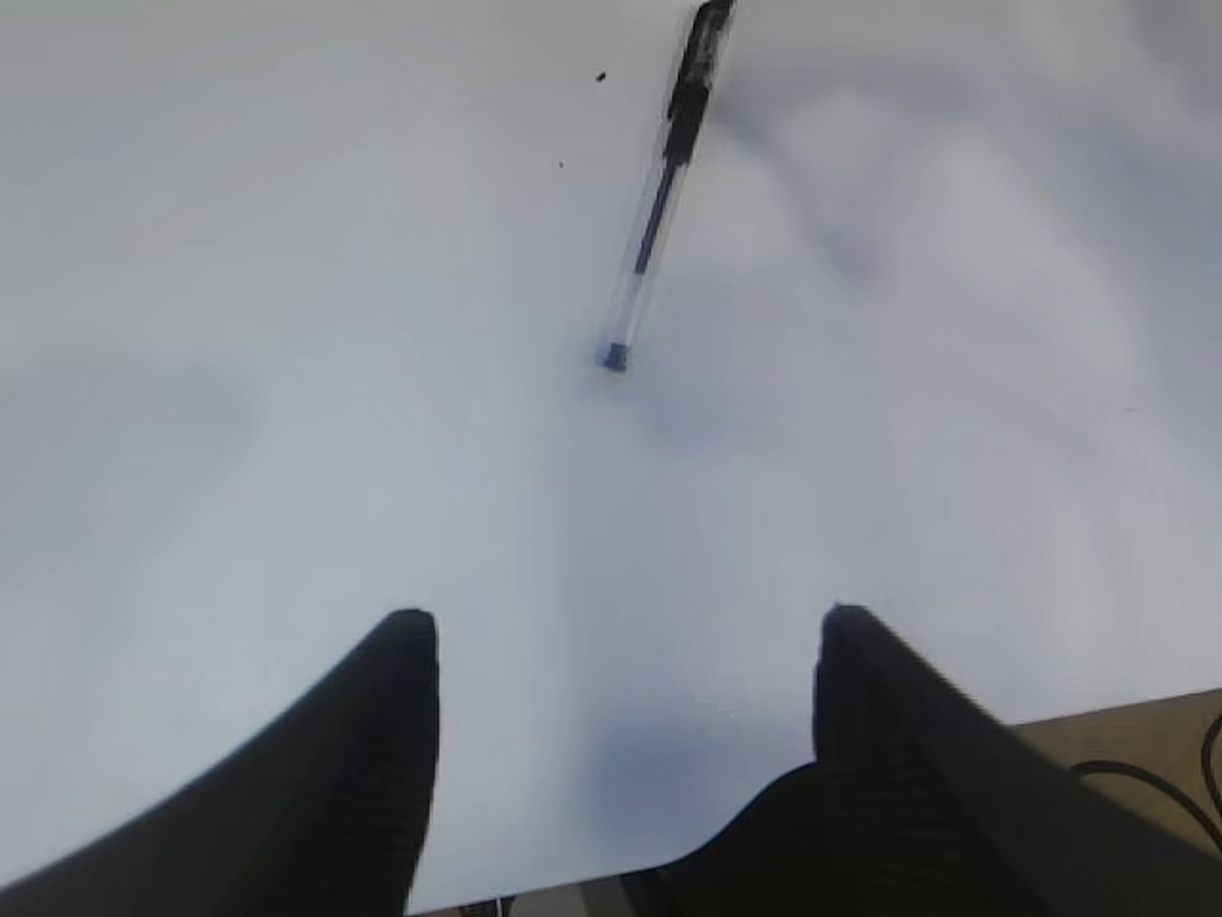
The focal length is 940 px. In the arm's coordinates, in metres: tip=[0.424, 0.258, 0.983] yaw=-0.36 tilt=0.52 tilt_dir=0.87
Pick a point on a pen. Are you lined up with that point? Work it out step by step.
Pen: at (694, 85)
Spot straight below the gripper: (506, 588)
Offset right in the image ≈ 0.064 m
Offset up in the image ≈ 0.185 m
Image right, in the arm's axes = (cos(yaw), sin(yaw)) = (cos(-0.36), sin(-0.36)) = (0.936, -0.352)
Image up, in the arm's axes = (-sin(yaw), cos(yaw)) = (0.352, 0.936)
Move = offset right * image right + offset up * image up = 0.064 * (0.936, -0.352) + 0.185 * (0.352, 0.936) = (0.125, 0.151) m
Goal = tip + move = (0.424, 0.258) + (0.125, 0.151) = (0.549, 0.409) m
Distance to move = sqrt(0.125^2 + 0.151^2) = 0.196 m
Lined up (within 0.02 m)? 0.196 >= 0.02, so no
